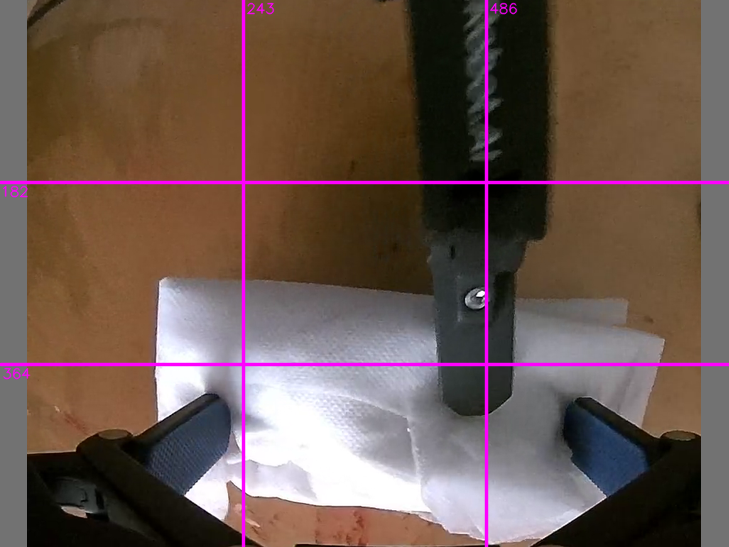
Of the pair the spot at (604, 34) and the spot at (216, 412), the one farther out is the spot at (604, 34).
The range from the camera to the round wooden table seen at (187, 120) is 19.8 centimeters.
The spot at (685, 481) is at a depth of 6.7 centimeters.
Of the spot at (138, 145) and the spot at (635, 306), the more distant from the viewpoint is the spot at (138, 145).
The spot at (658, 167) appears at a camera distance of 17.6 centimeters.
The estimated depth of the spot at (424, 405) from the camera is 12.0 centimeters.
